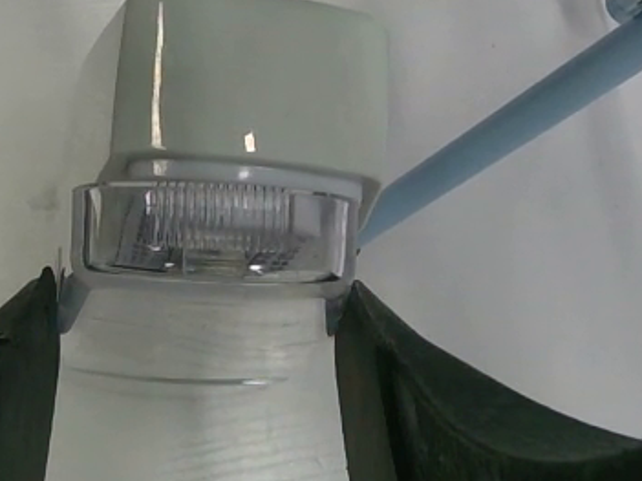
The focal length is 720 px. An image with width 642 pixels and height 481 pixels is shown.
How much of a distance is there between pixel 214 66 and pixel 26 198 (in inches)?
8.08

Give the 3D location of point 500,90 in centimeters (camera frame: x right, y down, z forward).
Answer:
(8.0, -6.8, 33.2)

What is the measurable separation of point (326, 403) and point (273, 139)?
0.706ft

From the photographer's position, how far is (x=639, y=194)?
0.344m

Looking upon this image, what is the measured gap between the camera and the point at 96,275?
97 mm

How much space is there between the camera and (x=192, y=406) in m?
0.280

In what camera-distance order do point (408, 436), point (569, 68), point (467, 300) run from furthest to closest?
point (467, 300) > point (569, 68) > point (408, 436)

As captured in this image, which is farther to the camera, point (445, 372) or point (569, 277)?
point (569, 277)

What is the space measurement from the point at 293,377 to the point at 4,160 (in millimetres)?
145

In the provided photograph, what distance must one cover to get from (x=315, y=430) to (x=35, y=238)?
0.135 meters

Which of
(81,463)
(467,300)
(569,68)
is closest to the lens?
(569,68)

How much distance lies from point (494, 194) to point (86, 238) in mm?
254

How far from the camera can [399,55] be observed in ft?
1.053

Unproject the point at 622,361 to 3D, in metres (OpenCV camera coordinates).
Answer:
(0.130, 0.052, 0.332)

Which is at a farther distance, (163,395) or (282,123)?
(163,395)

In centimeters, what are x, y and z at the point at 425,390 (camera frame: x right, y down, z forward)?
(1.2, 1.8, 9.1)

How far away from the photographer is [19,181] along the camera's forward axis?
27.2cm

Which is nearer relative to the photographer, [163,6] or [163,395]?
[163,6]

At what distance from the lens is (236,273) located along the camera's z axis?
100 mm

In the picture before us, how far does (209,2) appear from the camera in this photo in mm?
94

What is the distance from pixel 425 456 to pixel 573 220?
0.271m

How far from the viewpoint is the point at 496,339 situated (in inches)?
12.49

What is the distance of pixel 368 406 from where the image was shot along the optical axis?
0.112 m
